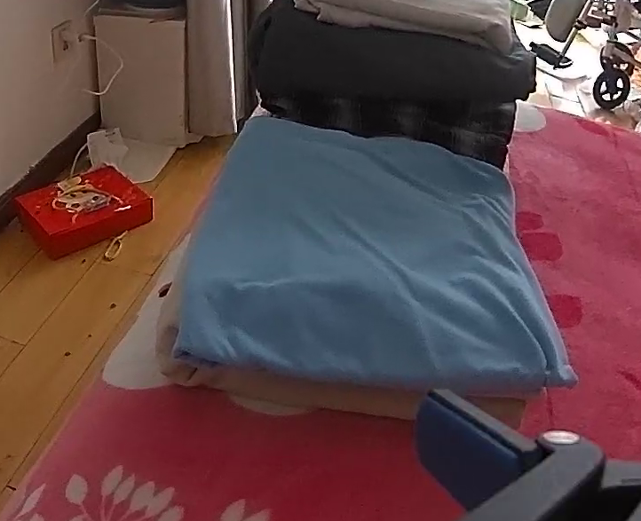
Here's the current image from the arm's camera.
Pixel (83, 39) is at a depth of 152 cm.
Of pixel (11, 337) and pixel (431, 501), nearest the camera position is pixel (431, 501).
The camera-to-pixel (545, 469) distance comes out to 9 cm.
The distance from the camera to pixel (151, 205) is 141 cm.
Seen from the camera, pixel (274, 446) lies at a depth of 40 cm.
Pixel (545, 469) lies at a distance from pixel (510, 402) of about 35 cm.
